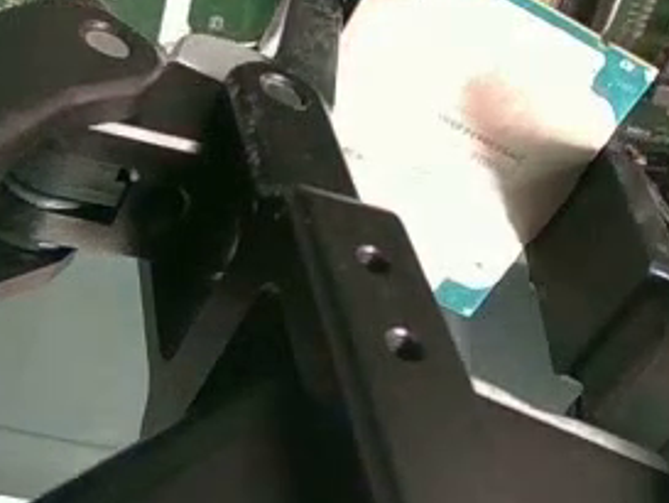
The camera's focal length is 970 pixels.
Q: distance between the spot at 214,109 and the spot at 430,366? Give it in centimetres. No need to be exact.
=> 5
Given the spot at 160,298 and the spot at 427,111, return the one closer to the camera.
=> spot at 160,298
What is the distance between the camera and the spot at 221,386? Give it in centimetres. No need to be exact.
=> 9
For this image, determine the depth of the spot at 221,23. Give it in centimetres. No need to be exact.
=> 30
